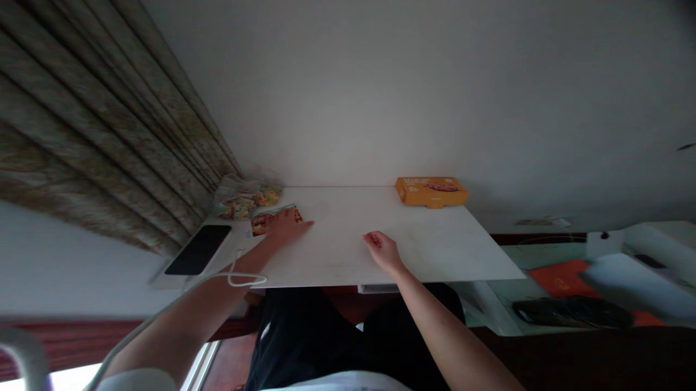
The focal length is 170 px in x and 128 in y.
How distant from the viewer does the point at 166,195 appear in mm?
383

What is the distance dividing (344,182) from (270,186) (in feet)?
1.037

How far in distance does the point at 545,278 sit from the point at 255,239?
3.420 ft

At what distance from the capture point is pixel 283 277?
0.375m

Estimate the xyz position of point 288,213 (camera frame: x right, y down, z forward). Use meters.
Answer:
(-0.177, 0.073, 0.527)

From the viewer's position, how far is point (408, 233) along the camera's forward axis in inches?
20.88

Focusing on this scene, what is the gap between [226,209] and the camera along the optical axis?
53.9 cm

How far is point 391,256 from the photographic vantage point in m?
0.398

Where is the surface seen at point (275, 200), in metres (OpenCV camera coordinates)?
(-0.254, 0.020, 0.619)

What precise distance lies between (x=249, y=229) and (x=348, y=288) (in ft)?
2.614

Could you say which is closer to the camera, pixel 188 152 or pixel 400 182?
pixel 188 152

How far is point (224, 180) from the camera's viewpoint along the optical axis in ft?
1.725

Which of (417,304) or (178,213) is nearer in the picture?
(417,304)

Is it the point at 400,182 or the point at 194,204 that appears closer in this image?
the point at 194,204

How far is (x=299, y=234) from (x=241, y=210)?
235 millimetres

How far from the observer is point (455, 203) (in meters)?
0.619

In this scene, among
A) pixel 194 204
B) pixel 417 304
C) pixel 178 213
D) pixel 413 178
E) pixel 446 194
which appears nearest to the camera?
pixel 417 304

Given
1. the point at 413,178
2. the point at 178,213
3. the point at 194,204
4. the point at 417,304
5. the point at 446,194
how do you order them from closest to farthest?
the point at 417,304
the point at 178,213
the point at 194,204
the point at 446,194
the point at 413,178

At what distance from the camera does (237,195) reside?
0.537 m

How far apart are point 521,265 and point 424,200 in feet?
1.963

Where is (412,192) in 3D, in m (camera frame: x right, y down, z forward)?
(0.241, -0.016, 0.606)

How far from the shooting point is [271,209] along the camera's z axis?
0.598m

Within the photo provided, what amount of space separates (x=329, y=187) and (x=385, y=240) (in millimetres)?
435
